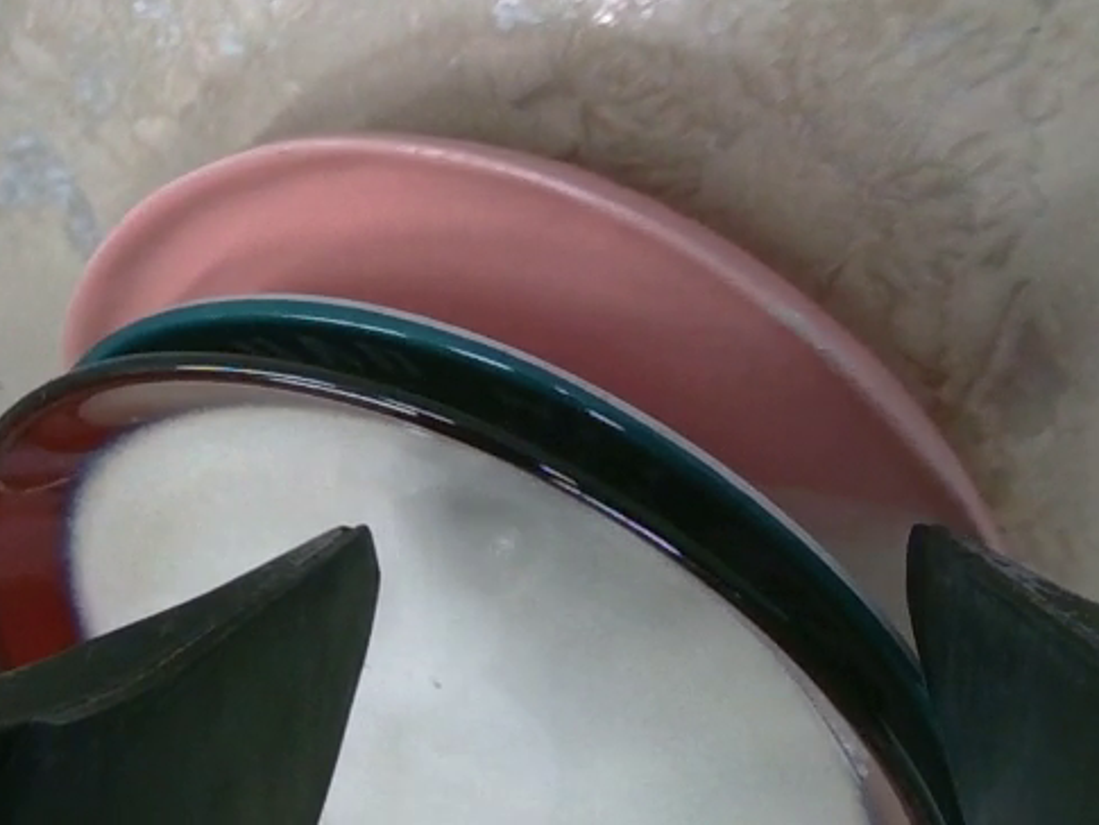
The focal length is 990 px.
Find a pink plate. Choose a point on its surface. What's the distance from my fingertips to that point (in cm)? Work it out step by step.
Where the fingertips would meet: at (633, 536), depth ~ 14.6 cm
Pink plate: at (461, 234), depth ~ 16.1 cm
Forward = object depth - fingertip depth = 16.1 - 14.6 = 1.5 cm
Right of the fingertips ~ -2.8 cm
Down from the fingertips ~ -4.6 cm
Total distance = sqrt(forward**2 + right**2 + down**2) = sqrt(1.5**2 + (-2.8)**2 + (-4.6)**2) = 5.6 cm
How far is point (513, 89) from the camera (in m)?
0.17
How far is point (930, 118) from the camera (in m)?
0.15
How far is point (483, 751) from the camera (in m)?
0.19
